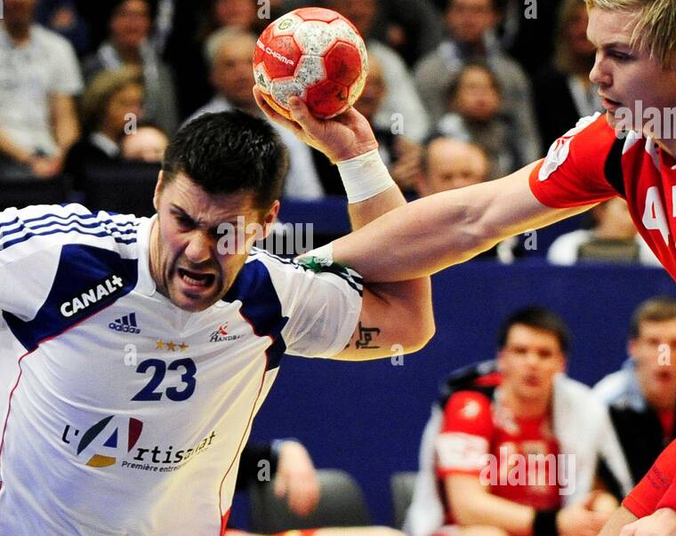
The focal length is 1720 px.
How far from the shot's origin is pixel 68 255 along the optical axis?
4.57 meters

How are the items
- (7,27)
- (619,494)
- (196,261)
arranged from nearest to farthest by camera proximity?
1. (196,261)
2. (619,494)
3. (7,27)

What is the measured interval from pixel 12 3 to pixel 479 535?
430 cm

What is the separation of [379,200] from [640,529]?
1.42m

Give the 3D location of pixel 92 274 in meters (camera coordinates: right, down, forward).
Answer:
(-0.65, 0.02, 4.58)

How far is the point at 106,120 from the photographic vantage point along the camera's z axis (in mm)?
9041

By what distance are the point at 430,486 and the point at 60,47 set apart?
12.3 feet

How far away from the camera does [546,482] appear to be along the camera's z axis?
7.96 meters

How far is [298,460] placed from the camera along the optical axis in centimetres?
683

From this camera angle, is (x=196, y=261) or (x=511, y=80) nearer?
(x=196, y=261)

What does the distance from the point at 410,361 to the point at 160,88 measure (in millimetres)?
2391

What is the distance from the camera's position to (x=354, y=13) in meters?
10.5

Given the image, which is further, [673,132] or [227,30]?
[227,30]

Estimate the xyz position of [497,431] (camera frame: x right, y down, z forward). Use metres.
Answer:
(0.73, 0.75, 7.96)

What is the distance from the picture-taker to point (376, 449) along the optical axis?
8.69 metres

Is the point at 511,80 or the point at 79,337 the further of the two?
the point at 511,80

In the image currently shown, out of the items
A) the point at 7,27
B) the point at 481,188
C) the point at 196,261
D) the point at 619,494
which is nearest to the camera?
the point at 196,261

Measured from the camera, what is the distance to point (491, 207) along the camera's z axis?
207 inches

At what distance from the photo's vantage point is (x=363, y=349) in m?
5.01

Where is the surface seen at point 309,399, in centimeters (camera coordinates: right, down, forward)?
(-14, 66, 867)

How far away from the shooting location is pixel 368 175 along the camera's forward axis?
5210 millimetres

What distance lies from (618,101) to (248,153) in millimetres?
1055

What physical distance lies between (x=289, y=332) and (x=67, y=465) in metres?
0.73
